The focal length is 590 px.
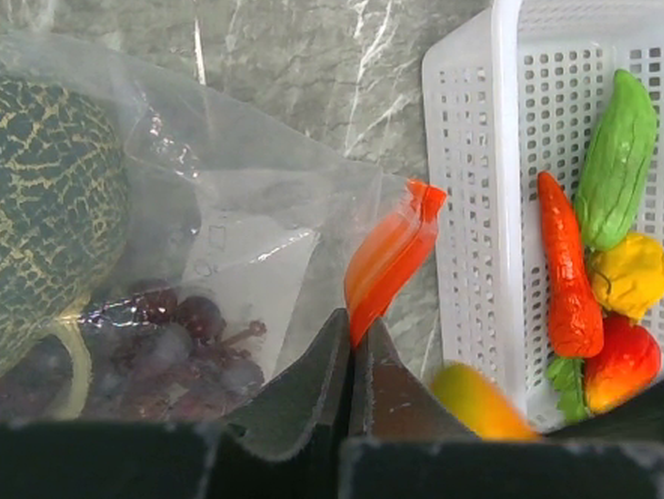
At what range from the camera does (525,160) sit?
0.40 meters

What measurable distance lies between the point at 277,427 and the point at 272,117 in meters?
0.25

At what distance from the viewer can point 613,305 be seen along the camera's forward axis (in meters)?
0.43

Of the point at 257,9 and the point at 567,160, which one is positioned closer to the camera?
the point at 257,9

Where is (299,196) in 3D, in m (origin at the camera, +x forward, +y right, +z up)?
(0.329, -0.017, 0.029)

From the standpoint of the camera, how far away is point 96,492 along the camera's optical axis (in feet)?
0.11

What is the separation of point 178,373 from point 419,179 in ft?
0.60

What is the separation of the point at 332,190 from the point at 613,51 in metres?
0.26

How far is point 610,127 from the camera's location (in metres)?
0.41

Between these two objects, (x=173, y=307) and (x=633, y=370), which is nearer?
(x=173, y=307)

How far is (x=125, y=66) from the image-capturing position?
27.2 cm

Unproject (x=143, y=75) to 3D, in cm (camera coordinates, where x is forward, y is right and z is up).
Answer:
(27.7, -8.6, 7.9)

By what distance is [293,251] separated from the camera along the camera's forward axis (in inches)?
13.05

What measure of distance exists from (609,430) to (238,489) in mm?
193

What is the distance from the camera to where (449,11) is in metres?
0.36

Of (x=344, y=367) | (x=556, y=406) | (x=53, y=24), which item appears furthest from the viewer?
(x=556, y=406)

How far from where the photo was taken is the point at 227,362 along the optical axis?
31.8 cm

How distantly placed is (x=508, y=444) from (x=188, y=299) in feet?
0.92

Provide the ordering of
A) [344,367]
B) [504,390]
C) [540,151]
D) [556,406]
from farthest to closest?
[556,406], [540,151], [504,390], [344,367]

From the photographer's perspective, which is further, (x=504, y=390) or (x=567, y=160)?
(x=567, y=160)

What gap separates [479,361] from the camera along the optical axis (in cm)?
33.3

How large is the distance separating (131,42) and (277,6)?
2.97 inches

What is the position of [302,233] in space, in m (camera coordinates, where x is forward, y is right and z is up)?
(0.333, -0.016, 0.009)
